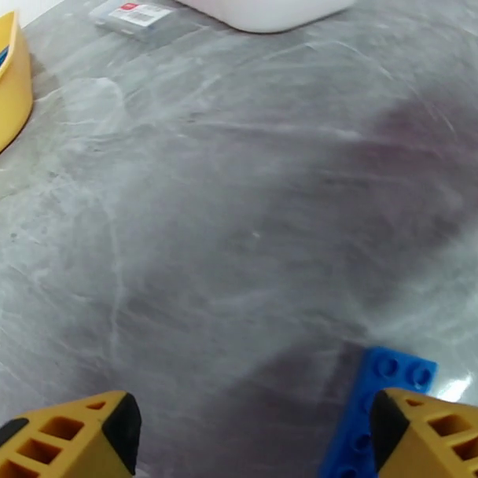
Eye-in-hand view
Which direction in the camera image, right or left, would you advise sending the gripper so it ends up nearer the blue lego at (384, 369)?
(A) left (B) right
B
If the blue lego at (384, 369) were slid sideways to the nearer side edge of the photo, which edge would it reach, left or right?
(A) right (B) left
A
